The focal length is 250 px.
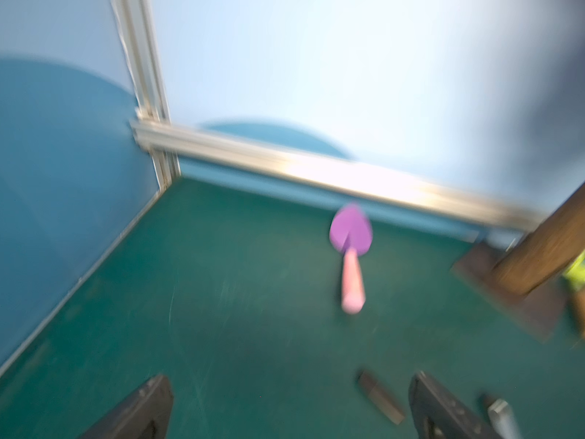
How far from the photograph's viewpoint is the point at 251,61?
0.363 metres

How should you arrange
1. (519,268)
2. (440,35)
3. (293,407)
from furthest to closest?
(519,268) → (440,35) → (293,407)

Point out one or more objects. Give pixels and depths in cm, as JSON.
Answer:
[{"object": "dark drive", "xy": [381, 397], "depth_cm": 24.4}]

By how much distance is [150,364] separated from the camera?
23.8cm

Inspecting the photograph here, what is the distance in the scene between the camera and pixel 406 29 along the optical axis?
31.7 centimetres

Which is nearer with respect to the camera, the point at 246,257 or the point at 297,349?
the point at 297,349

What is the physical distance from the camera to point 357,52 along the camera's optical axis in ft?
1.111

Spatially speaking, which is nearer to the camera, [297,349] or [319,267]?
[297,349]

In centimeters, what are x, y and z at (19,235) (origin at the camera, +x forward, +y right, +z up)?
(25.6, -28.5, -1.5)

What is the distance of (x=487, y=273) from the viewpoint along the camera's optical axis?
15.33 inches

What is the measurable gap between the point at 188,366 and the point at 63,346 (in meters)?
0.123

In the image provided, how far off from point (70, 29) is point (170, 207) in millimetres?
217

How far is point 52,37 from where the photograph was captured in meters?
0.261

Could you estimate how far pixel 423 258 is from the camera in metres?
0.393

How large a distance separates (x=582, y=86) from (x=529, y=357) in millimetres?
338

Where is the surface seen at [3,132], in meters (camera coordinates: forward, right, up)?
(0.231, -0.268, 0.076)

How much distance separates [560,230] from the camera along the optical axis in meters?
0.315

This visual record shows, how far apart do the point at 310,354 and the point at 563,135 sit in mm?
467
